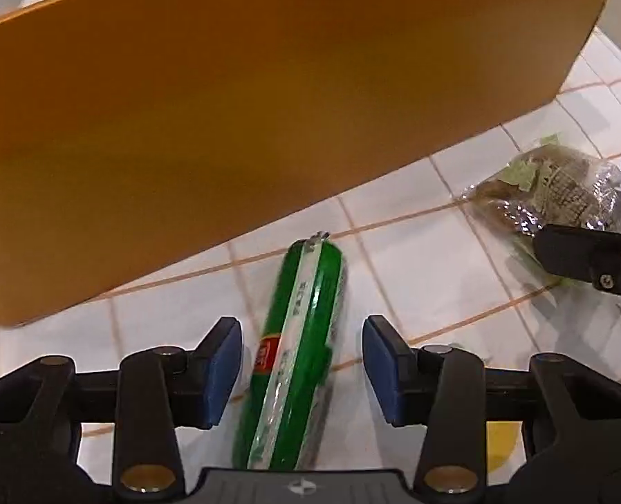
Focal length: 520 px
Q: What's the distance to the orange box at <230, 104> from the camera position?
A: Roughly 13.5 centimetres.
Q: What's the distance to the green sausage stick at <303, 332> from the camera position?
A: Roughly 14.8 centimetres.
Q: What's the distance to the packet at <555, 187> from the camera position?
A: Roughly 18.1 centimetres.
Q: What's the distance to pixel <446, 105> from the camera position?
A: Roughly 19.5 centimetres.
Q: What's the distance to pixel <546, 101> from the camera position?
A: Roughly 24.8 centimetres.
